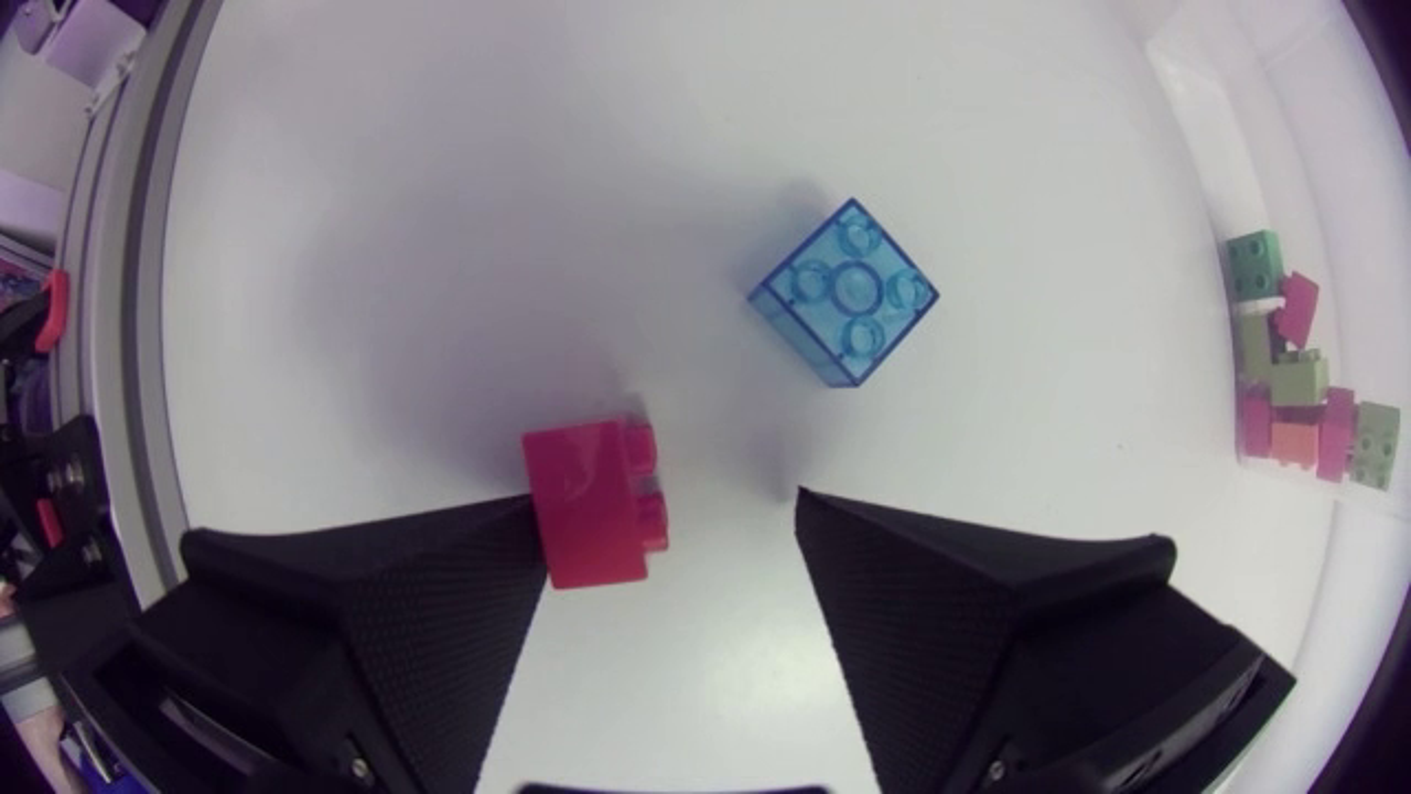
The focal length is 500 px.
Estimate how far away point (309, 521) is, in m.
0.116
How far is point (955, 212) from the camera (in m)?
0.126
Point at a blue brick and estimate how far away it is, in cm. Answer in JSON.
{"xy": [845, 296], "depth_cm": 10.5}
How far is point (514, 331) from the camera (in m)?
0.120
